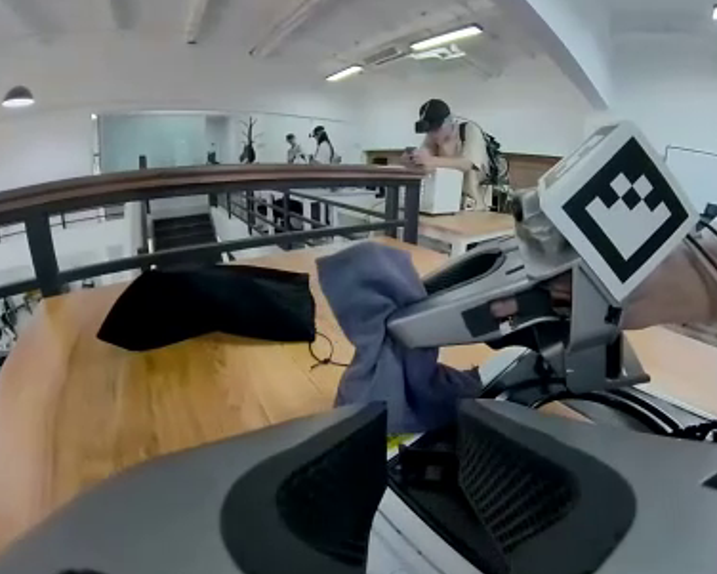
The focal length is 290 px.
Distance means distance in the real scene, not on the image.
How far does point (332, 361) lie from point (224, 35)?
6.366 metres

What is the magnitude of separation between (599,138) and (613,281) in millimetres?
74

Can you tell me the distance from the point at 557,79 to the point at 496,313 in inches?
189.22

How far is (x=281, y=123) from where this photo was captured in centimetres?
557.2

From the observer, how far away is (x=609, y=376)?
14.5cm

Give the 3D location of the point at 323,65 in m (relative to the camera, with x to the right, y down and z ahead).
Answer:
(-0.923, -4.628, 5.178)

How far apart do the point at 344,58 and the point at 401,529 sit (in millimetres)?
6351

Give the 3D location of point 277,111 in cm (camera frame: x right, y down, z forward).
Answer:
(-181.1, -360.3, 543.6)

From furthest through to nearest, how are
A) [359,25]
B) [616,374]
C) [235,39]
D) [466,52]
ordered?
[235,39]
[359,25]
[466,52]
[616,374]

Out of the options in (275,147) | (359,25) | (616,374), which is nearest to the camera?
(616,374)

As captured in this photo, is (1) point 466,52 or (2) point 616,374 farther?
(1) point 466,52

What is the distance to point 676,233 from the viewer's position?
0.276 feet

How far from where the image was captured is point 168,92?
429.7 cm

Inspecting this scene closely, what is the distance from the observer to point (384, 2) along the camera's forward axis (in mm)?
2889

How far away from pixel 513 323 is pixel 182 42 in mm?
6671

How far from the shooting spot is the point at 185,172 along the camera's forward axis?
69.2 centimetres

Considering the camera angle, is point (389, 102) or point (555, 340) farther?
point (389, 102)

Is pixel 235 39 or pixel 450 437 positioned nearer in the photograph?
pixel 450 437

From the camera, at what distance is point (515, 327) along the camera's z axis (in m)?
0.150

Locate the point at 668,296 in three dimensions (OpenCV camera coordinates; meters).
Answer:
(0.197, 0.011, 0.121)

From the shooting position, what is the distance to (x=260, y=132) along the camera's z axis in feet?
17.863

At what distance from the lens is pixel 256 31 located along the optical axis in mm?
3979

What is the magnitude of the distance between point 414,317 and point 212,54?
6704 millimetres
